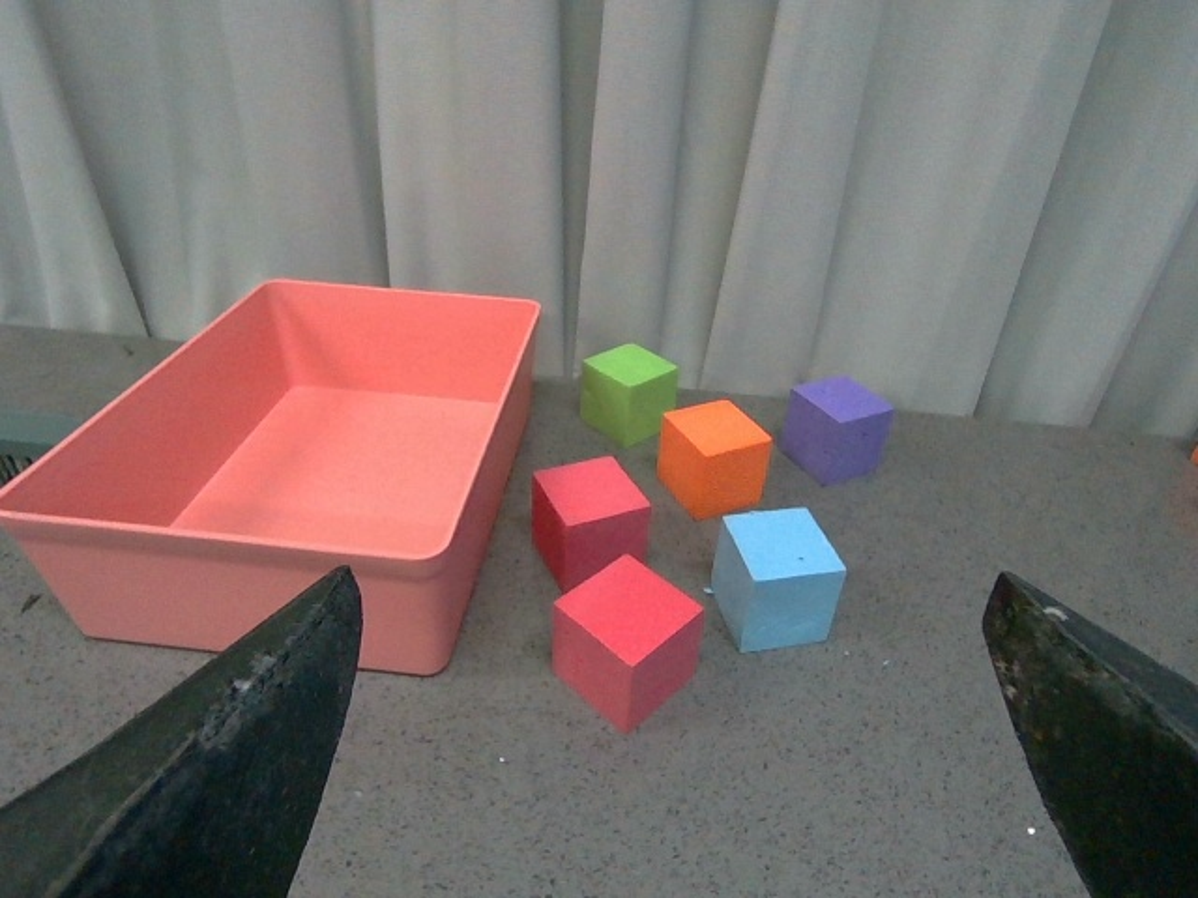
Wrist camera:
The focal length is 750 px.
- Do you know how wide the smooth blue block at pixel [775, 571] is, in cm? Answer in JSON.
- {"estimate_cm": 8.6}
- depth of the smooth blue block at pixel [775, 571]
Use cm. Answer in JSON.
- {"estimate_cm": 43.0}
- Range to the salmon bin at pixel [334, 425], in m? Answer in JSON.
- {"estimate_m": 0.639}
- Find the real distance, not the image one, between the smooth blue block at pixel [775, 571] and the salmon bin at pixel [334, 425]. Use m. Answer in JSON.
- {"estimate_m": 0.400}
